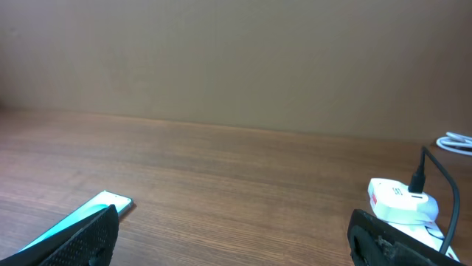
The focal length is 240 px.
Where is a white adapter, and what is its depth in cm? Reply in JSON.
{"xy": [402, 207], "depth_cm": 29.1}
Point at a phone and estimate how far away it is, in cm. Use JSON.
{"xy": [105, 199], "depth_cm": 37.7}
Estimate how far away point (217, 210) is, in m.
0.364
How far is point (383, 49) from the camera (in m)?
0.496
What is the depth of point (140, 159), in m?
0.505
